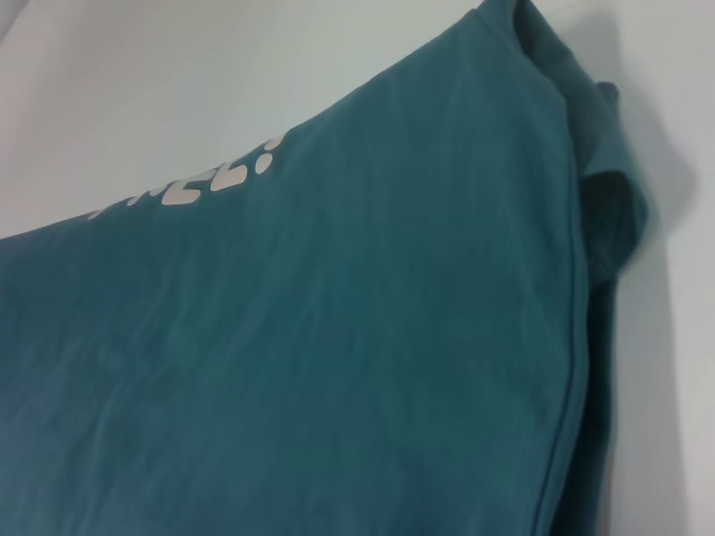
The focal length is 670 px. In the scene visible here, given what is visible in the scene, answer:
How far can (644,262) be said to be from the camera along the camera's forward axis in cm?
24.7

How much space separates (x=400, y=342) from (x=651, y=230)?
0.106m

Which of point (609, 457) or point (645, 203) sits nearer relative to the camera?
point (609, 457)

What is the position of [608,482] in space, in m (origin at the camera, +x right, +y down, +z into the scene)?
(0.077, 0.067, 0.217)

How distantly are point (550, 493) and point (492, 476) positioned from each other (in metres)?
0.021

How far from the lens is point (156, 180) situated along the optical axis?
50.7cm

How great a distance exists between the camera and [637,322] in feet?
0.780

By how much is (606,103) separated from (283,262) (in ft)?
0.570

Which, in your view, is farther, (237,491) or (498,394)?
(237,491)

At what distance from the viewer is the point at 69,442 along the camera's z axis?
0.388 meters

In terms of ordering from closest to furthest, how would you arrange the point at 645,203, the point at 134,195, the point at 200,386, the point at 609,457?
the point at 609,457 < the point at 645,203 < the point at 200,386 < the point at 134,195

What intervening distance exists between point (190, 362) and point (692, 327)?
0.244 meters

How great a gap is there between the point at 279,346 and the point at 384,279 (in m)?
0.067

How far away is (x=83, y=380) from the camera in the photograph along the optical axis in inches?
16.22

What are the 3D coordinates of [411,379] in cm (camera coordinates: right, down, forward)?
(1.9, 4.4, 27.2)

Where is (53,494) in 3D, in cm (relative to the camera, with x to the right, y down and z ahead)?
(-16.9, 12.2, 37.2)

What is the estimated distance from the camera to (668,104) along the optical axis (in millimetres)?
277

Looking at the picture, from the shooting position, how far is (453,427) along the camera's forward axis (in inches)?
9.85

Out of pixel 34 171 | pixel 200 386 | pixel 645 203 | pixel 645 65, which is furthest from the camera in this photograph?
pixel 34 171

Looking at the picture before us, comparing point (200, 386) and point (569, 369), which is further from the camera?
point (200, 386)

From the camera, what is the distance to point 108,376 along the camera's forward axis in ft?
1.305

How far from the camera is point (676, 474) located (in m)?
0.207

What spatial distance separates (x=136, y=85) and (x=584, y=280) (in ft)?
1.700
